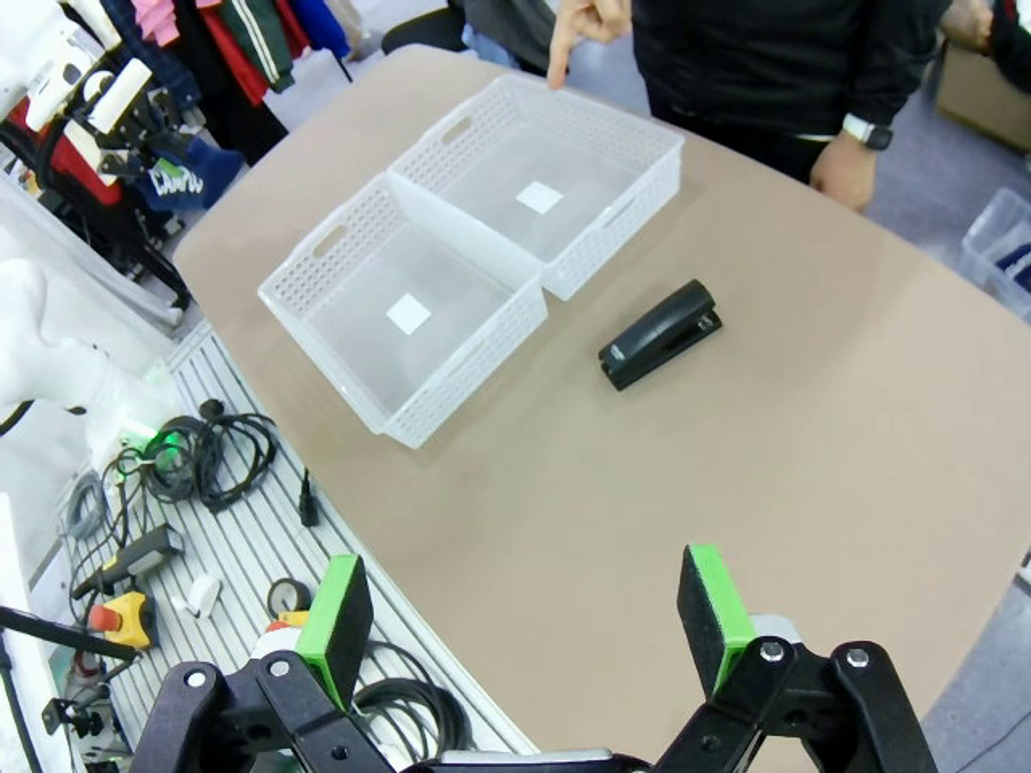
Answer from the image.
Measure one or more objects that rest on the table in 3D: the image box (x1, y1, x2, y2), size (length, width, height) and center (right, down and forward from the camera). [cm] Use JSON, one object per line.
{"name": "black stapler", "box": [598, 280, 722, 391], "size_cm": [11.7, 3.3, 5.0], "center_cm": [13.0, -4.2, 51.2]}
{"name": "white plastic basket", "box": [259, 174, 546, 448], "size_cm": [35.1, 22.4, 7.3], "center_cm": [-14.6, -11.2, 63.3]}

